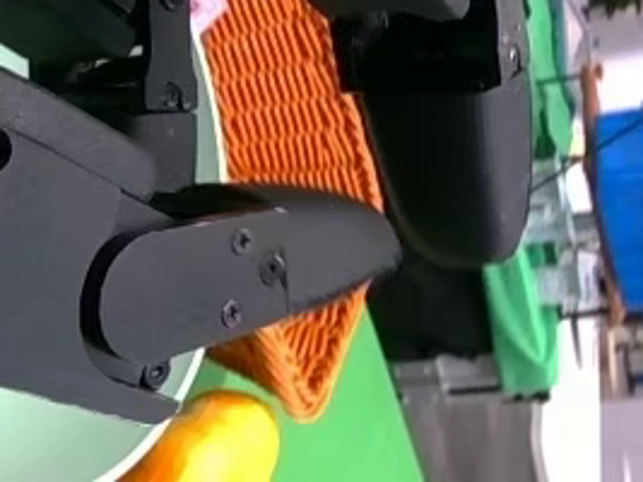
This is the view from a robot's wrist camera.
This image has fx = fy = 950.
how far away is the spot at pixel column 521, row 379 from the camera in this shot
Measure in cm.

122.6 cm

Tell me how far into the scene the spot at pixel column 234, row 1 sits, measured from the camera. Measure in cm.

51.0 cm

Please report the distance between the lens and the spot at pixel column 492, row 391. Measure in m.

1.262 m

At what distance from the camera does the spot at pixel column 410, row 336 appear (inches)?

48.4 in

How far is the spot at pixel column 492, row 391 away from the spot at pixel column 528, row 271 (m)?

0.177 m

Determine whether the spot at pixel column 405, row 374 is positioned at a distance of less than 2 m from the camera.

yes

